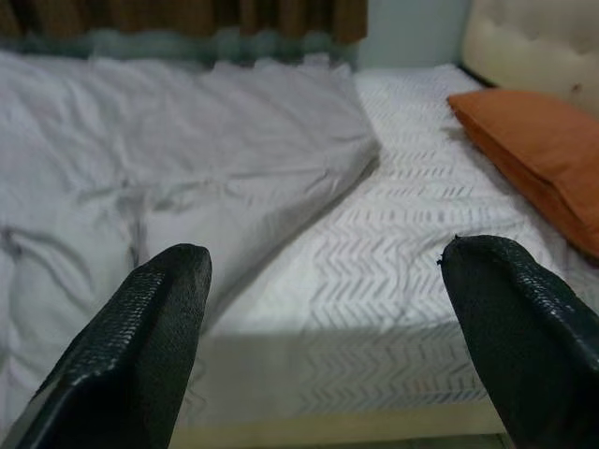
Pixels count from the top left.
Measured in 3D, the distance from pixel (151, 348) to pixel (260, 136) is 0.735 meters.
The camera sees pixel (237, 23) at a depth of 1.030 meters.
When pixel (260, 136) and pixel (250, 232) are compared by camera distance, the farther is pixel (260, 136).
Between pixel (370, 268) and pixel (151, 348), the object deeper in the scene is pixel (370, 268).
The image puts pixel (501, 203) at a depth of 0.601 meters.
